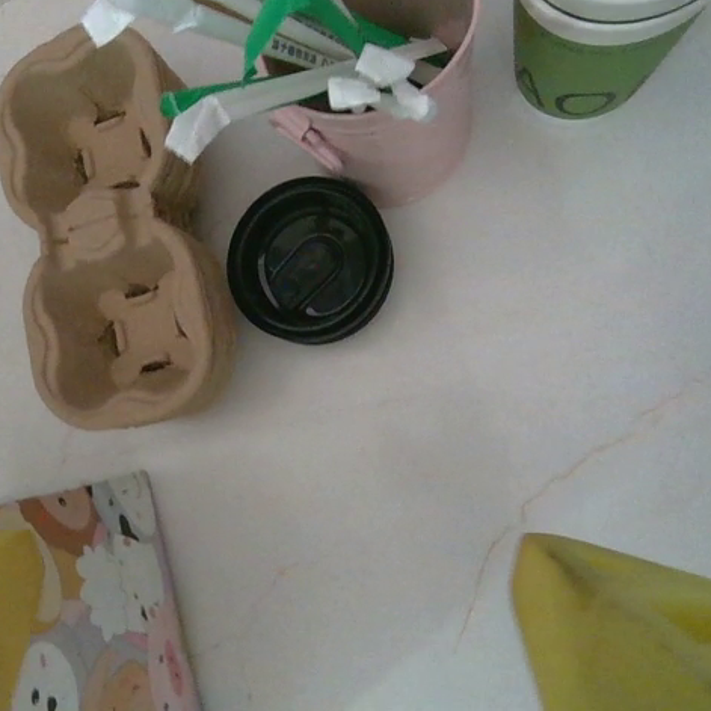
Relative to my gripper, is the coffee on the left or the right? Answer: right
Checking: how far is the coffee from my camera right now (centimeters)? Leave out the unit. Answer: 33.4
